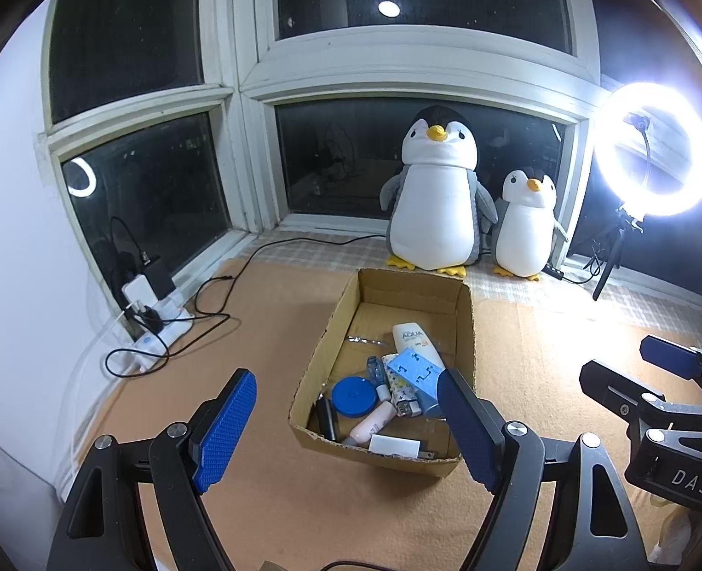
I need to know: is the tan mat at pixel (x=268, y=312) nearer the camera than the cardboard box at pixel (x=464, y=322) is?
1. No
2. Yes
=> 1. No
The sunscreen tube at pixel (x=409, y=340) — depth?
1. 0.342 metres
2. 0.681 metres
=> 1. 0.342 metres
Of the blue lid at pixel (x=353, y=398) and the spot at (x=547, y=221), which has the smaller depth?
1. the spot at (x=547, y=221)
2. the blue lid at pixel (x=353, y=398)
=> 2. the blue lid at pixel (x=353, y=398)
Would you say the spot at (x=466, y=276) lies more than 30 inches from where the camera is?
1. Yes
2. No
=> 2. No
